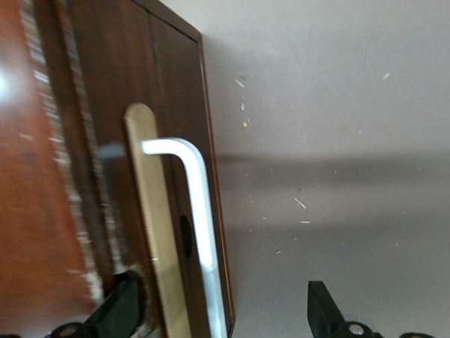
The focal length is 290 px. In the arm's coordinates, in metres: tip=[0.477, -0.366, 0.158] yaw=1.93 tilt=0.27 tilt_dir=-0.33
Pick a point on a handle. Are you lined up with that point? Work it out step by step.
Handle: pixel (178, 147)
Where the gripper would land: (258, 194)
Error right in the image ~ -0.027 m
Error up in the image ~ 0.079 m
Image right, in the arm's axes = (cos(yaw), sin(yaw)) = (cos(1.93), sin(1.93)) = (-0.352, 0.936)
Image up, in the arm's axes = (-sin(yaw), cos(yaw)) = (-0.936, -0.352)
Move = error right * image right + error up * image up = -0.027 * (-0.352, 0.936) + 0.079 * (-0.936, -0.352) = (-0.064, -0.053) m
Goal = tip + move = (0.477, -0.366) + (-0.064, -0.053) = (0.413, -0.419) m
Length of the move = sqrt((-0.064)**2 + (-0.053)**2) = 0.083 m
Lined up (within 0.02 m)? 0.083 >= 0.02, so no
